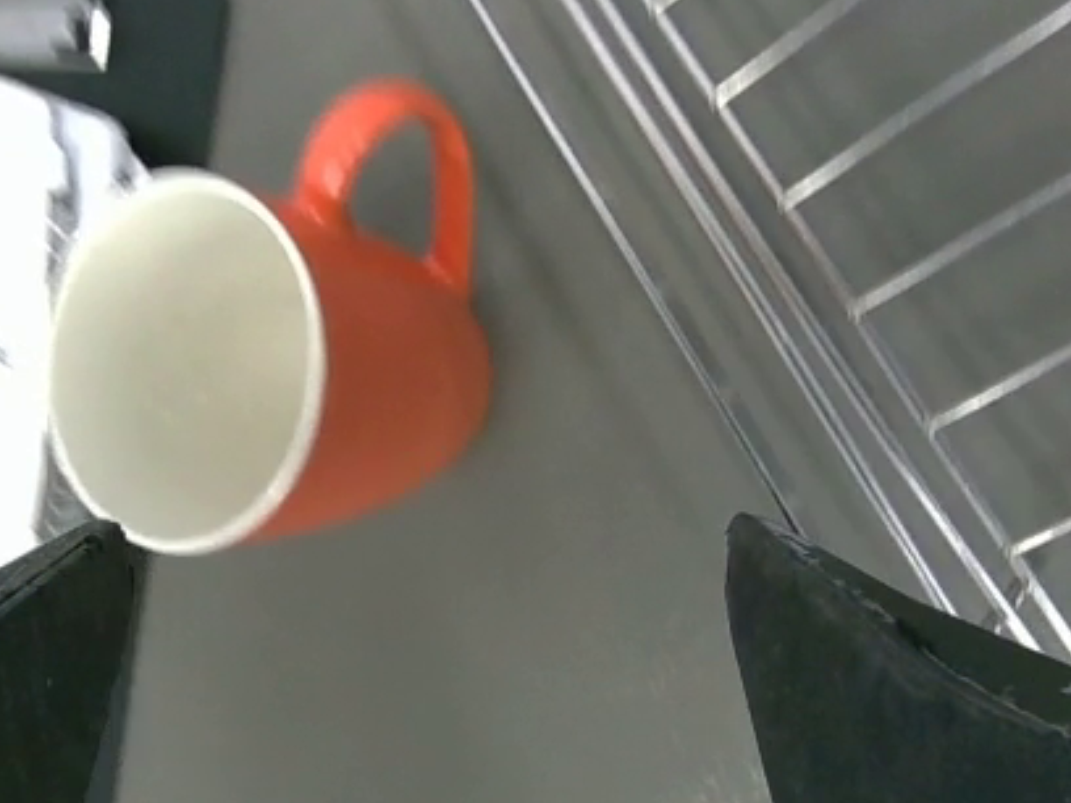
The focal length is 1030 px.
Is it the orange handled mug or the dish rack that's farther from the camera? orange handled mug
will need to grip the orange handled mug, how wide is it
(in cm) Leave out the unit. 11.5
